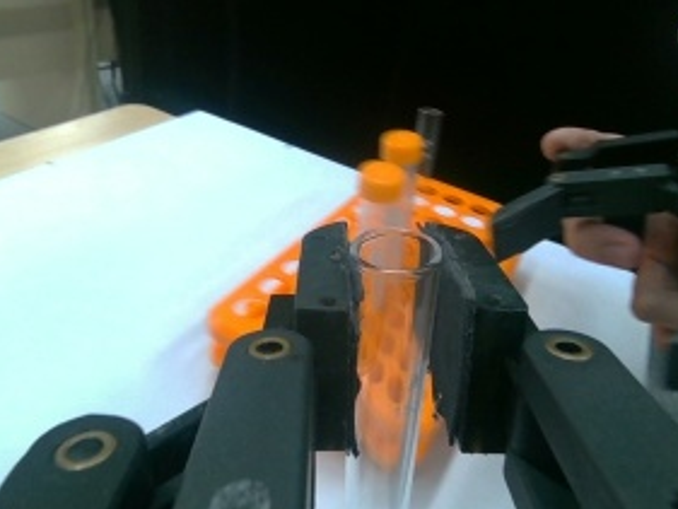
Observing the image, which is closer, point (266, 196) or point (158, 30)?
point (266, 196)

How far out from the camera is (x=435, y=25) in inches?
40.80

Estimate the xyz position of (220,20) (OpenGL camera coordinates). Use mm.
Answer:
(-303, 599, -1339)

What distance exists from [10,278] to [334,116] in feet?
3.28

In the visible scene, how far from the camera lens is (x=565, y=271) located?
43.9cm

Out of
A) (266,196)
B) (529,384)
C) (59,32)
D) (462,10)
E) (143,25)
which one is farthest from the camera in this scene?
(59,32)

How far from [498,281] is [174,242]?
33.9 cm

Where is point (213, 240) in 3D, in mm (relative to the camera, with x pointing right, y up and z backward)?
(-97, 11, -402)

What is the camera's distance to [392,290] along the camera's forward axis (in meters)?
0.09

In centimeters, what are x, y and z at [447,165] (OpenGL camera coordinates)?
(23.4, 19.2, -113.4)

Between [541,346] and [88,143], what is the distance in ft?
1.85

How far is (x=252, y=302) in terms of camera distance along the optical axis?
280 mm

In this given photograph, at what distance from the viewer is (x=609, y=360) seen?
0.07m

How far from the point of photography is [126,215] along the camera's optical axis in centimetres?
41.0

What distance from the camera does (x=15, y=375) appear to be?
0.27 metres

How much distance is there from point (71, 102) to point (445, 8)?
135.6 centimetres

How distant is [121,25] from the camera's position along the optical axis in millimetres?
1338

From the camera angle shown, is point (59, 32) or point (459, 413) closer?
point (459, 413)

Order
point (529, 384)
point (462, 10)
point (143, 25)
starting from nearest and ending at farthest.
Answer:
point (529, 384)
point (462, 10)
point (143, 25)

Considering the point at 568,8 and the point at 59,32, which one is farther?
the point at 59,32

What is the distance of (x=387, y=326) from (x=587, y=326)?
339 millimetres

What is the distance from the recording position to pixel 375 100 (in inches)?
46.21

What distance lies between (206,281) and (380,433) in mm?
278
